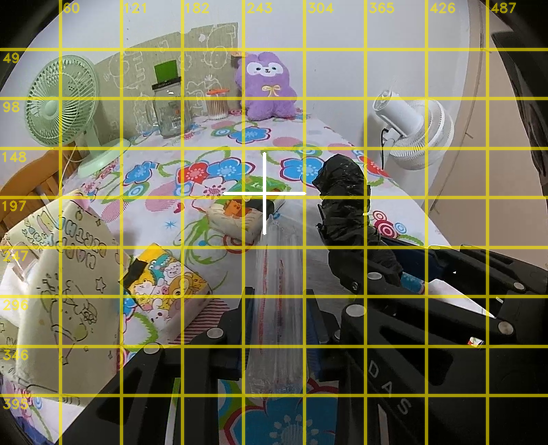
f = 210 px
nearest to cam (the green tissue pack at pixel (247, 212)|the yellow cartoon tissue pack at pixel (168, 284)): The yellow cartoon tissue pack
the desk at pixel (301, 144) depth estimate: 33.9 cm
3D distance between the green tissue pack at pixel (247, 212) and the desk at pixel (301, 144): 21.7 cm
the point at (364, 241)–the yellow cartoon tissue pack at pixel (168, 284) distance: 13.8 cm
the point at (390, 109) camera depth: 47.1 cm
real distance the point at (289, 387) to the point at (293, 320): 3.6 cm
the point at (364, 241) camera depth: 11.7 cm
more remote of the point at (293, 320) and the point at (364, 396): The point at (293, 320)
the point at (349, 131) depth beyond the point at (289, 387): 59.1 cm
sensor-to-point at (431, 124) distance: 43.7 cm
